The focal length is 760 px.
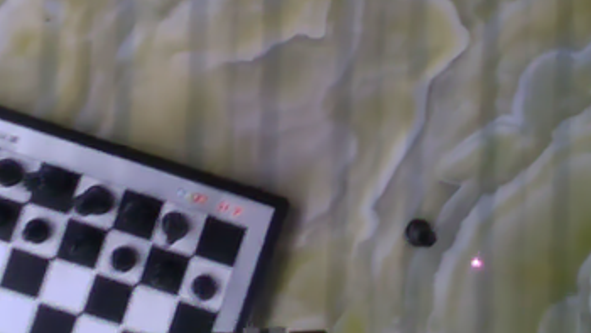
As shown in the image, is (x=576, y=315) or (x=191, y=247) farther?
(x=576, y=315)

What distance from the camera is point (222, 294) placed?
1.301 feet

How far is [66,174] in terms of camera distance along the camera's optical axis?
1.280 feet

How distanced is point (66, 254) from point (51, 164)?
0.153 ft

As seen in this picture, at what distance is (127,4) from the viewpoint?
40.6 centimetres

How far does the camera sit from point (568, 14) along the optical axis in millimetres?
417

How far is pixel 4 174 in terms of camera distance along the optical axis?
0.382 metres

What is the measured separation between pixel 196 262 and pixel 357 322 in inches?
3.67

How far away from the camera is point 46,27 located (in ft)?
1.328

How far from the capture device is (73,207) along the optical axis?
391 millimetres

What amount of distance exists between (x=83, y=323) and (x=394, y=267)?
166 mm

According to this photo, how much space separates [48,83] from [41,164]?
0.152 feet

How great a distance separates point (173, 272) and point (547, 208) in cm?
20.4

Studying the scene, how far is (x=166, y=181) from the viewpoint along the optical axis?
1.292 feet

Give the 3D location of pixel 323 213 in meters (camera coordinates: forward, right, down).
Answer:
(0.414, 0.015, 0.026)

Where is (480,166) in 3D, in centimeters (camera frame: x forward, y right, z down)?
(41.7, 10.0, 0.0)

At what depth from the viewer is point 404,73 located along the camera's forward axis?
41.4cm

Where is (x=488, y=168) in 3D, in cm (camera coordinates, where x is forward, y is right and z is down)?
(41.7, 10.5, 0.1)

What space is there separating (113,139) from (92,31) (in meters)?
0.059
